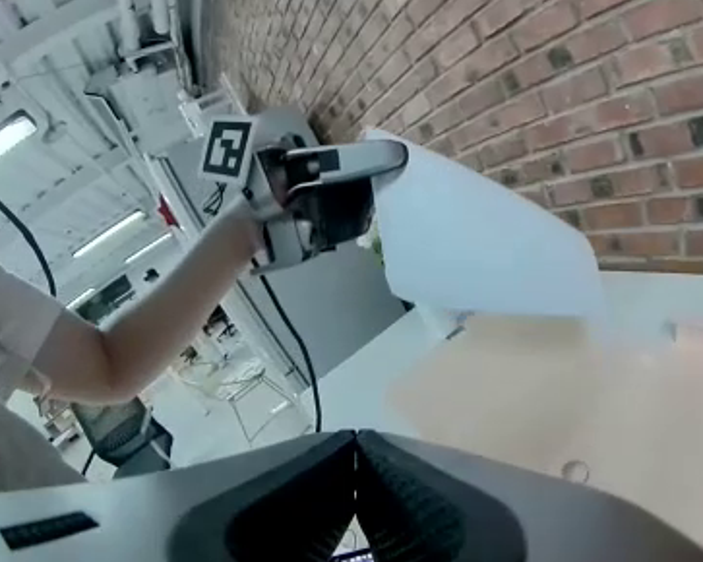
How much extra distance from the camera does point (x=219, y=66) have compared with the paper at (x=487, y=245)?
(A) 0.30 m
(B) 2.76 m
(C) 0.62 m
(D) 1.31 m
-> (D)
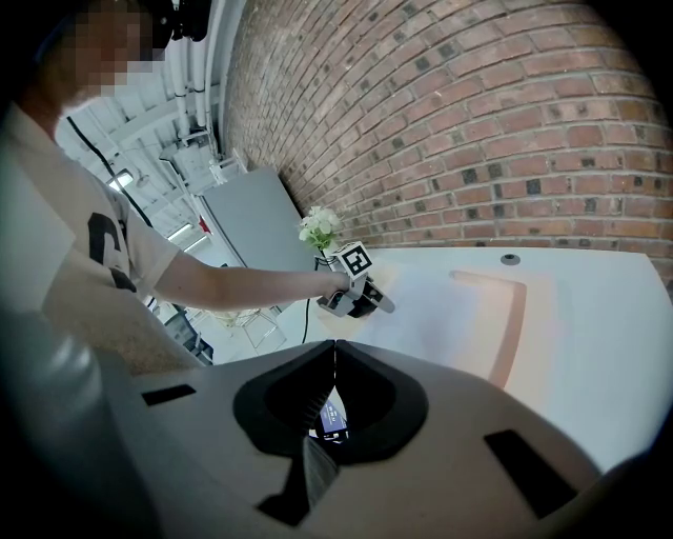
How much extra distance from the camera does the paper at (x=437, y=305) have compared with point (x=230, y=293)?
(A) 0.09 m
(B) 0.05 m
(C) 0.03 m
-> (A)
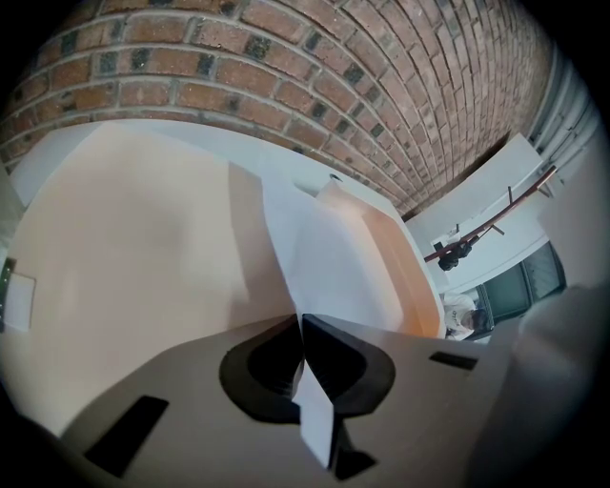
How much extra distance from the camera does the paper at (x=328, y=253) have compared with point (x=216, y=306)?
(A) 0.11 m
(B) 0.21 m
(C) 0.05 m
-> (A)
